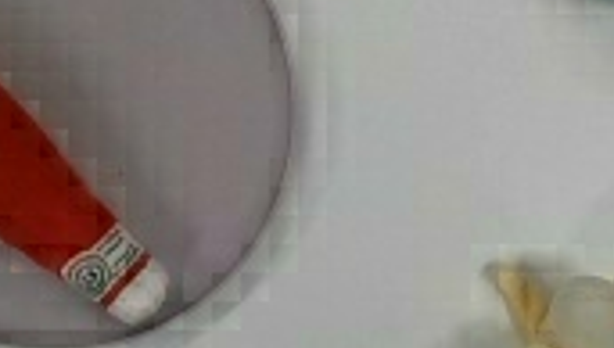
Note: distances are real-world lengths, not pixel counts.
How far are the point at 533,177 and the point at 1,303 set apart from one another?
28.5cm

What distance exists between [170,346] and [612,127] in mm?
259

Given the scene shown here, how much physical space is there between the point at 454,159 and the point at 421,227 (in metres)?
0.040

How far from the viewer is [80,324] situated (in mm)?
573

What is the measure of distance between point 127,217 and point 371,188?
0.422 feet

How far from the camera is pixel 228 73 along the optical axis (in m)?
0.587

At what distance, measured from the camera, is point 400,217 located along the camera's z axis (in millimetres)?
582

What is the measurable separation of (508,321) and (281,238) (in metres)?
0.127

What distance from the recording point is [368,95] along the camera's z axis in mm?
592

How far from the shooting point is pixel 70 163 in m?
0.580

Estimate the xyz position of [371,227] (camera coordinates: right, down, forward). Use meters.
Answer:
(0.034, 0.028, 0.582)

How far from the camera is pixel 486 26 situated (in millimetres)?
590

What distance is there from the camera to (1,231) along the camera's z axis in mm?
533

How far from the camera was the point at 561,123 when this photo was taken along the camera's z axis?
58.4 centimetres

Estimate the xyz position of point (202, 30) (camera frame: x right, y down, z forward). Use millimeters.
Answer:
(-55, -75, 587)

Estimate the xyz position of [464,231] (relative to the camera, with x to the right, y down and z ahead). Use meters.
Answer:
(0.083, 0.030, 0.581)

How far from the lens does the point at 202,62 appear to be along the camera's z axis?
586 mm

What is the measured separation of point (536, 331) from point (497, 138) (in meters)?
0.104
